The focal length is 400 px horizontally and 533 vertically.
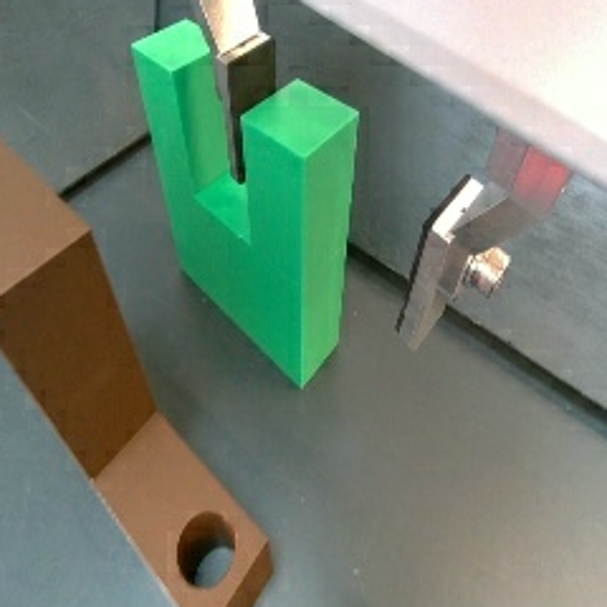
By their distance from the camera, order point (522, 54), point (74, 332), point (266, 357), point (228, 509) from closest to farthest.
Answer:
point (522, 54), point (74, 332), point (228, 509), point (266, 357)

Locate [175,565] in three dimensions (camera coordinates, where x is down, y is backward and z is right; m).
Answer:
(0.065, -0.129, -0.042)

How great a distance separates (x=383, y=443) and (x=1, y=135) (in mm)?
273

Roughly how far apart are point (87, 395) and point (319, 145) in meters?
0.097

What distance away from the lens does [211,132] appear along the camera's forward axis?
184 millimetres

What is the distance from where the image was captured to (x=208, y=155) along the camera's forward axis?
0.616ft

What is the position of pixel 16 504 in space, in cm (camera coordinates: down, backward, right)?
(6.5, -16.7, -12.4)

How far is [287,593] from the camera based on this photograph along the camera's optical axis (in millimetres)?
152

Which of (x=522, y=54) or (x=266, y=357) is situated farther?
(x=266, y=357)

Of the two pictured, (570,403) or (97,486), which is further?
(570,403)

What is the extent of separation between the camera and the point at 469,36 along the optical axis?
0.068m

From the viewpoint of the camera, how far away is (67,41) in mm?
278

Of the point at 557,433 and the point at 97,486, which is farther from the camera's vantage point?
the point at 557,433

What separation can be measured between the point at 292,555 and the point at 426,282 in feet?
0.328

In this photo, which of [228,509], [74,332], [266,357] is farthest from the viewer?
[266,357]

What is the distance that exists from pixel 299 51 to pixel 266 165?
0.501 ft

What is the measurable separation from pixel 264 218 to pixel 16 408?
146 millimetres

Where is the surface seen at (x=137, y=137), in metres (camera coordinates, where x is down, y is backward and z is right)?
(-0.097, -0.308, -0.130)

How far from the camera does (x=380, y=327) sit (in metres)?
0.221

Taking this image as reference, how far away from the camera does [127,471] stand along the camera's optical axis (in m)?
0.144

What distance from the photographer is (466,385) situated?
202mm

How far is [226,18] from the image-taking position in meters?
0.142

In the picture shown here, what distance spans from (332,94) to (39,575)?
0.789 feet
